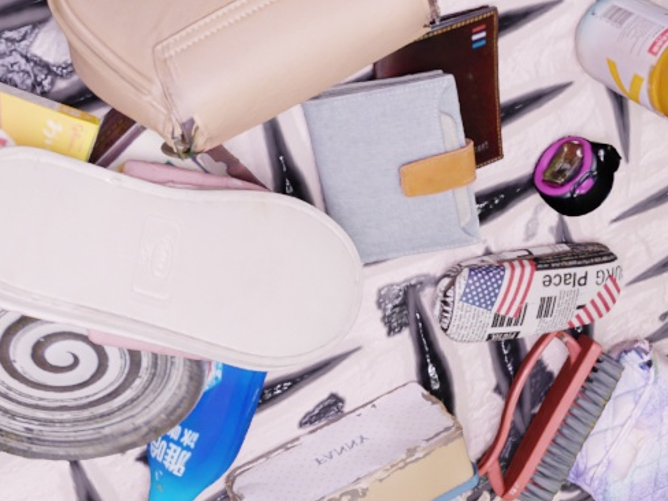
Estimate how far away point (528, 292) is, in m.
0.930
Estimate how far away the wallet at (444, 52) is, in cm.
86.6
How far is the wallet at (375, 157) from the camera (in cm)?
83.9
